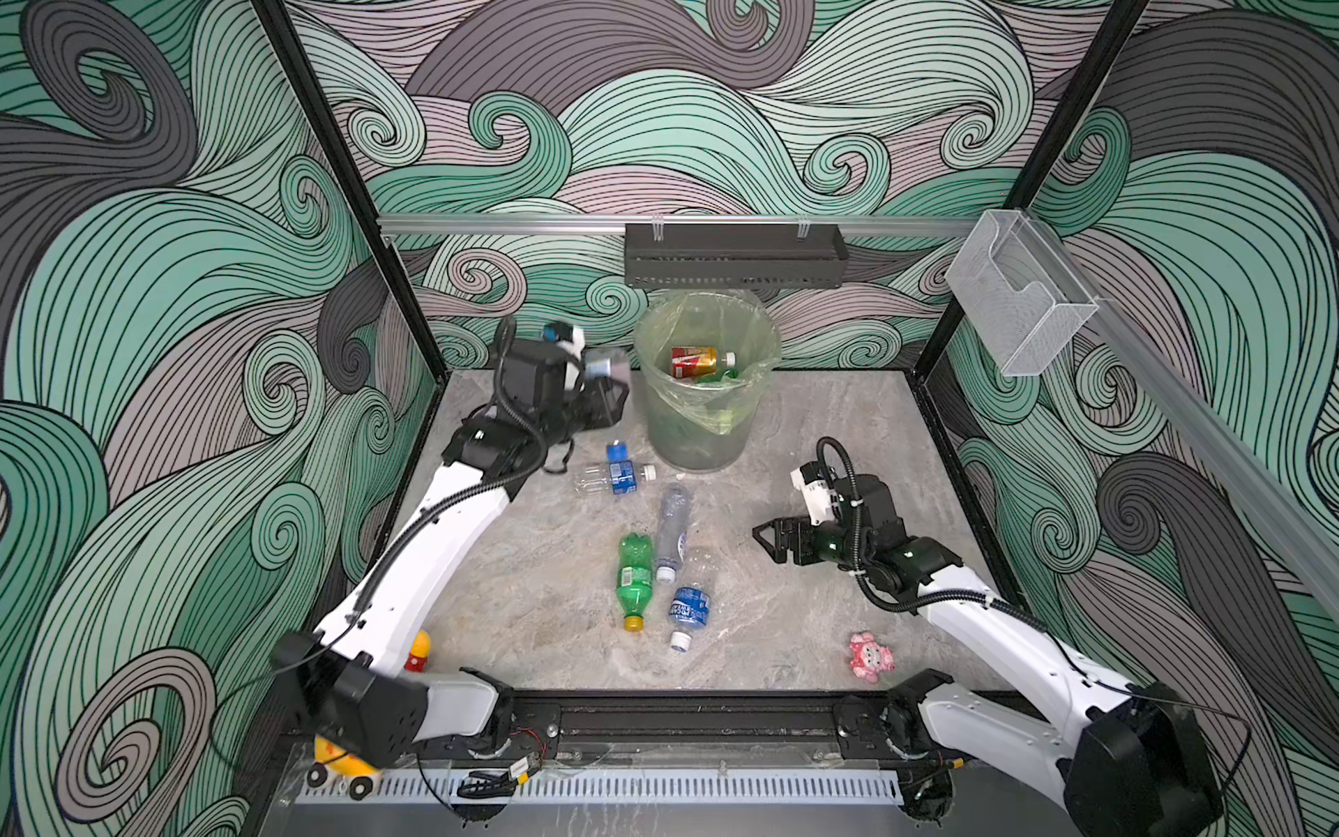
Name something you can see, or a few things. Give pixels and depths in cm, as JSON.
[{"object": "tall clear bottle white cap", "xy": [678, 507], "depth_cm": 98.3}]
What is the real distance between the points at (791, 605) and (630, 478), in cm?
36.7
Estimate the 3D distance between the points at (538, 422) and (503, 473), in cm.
7.4
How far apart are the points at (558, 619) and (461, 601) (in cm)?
17.5
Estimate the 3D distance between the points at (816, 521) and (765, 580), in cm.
22.6
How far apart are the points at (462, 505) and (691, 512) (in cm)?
58.9
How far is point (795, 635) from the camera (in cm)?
84.5
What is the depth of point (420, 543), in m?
0.445
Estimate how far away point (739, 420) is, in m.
0.900
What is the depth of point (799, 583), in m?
0.899
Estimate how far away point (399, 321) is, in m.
1.101
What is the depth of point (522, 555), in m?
0.938
